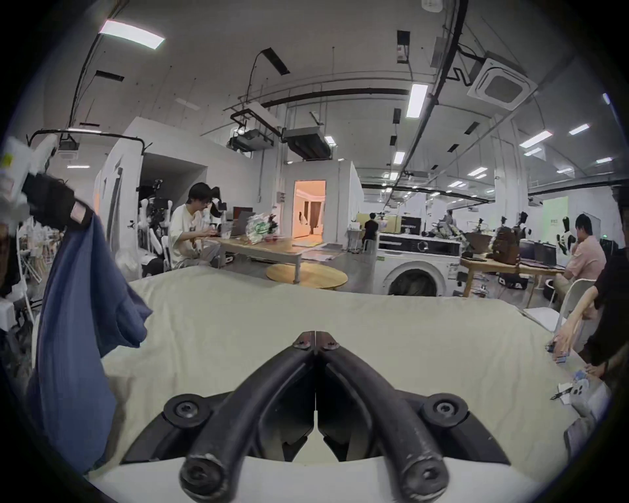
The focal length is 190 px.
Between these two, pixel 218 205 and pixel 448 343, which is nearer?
pixel 448 343

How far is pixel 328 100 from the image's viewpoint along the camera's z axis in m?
4.79

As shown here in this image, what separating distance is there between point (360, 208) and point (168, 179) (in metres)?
7.18

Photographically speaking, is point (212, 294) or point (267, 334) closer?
point (267, 334)

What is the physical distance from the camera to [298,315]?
625 millimetres

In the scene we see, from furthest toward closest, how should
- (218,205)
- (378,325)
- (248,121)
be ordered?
(248,121) > (218,205) > (378,325)

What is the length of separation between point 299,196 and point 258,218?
5.92 metres

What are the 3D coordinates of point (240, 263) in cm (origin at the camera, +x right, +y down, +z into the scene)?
(-152.0, 24.8, 364.3)

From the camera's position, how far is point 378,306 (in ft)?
2.38

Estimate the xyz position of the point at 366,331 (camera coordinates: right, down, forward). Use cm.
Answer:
(16.2, 24.9, 53.4)

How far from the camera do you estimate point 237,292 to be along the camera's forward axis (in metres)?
0.78

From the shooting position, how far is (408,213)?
22.562 ft

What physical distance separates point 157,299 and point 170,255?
3.594 feet

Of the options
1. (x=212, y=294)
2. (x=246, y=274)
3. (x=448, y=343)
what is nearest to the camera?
(x=448, y=343)

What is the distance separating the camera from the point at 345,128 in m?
6.51

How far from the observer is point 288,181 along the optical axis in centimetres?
631.6

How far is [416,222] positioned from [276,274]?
6.72m

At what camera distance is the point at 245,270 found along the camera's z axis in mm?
3176

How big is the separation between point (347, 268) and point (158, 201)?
12.168 feet

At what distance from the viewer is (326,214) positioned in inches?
244.12

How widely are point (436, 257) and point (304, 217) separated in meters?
6.14

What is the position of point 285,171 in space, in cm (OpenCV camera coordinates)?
(-105.7, -288.5, 628.1)
